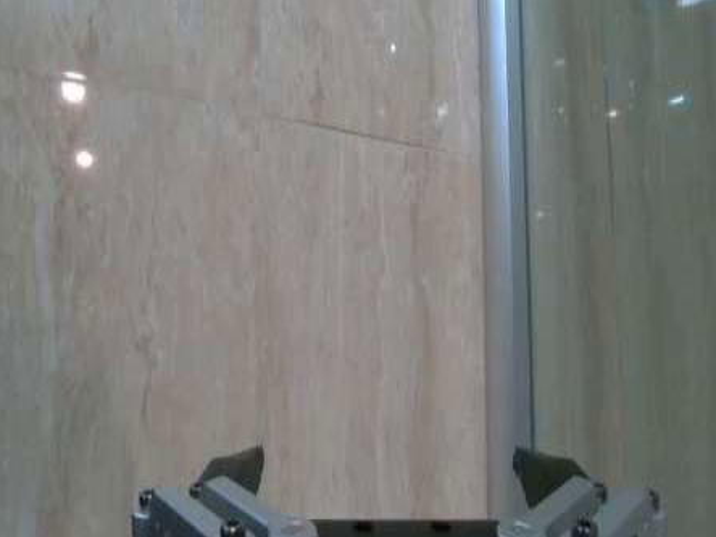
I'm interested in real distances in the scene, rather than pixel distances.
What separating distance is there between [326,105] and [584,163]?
35.7 cm

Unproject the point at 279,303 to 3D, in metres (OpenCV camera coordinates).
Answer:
(-0.072, 0.025, 0.481)

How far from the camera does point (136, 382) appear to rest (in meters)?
0.42

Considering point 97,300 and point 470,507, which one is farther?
point 470,507

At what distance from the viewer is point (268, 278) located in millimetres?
478

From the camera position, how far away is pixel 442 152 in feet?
1.90

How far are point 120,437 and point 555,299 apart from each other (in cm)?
48.2

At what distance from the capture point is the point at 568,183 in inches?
25.75

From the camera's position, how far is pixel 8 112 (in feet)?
1.31

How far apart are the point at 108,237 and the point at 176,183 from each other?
0.07 meters

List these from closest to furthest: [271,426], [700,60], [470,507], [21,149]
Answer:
[21,149] → [271,426] → [470,507] → [700,60]

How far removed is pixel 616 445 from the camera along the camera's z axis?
65.2cm

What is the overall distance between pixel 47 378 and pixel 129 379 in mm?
58

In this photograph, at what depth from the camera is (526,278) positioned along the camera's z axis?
1.855 feet

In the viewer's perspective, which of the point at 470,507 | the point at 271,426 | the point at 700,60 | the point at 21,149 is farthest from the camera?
the point at 700,60

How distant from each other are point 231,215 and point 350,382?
0.16 m

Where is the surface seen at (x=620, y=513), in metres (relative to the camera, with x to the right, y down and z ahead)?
(0.074, 0.052, 0.143)

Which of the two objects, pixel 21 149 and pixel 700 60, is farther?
pixel 700 60

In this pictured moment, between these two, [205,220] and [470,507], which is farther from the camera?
[470,507]

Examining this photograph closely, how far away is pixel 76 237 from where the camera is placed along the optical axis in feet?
1.35

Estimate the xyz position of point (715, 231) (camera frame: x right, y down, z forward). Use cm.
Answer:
(55.2, -4.3, 79.3)

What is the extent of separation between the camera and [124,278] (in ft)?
1.39

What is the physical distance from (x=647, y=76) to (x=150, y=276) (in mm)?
704
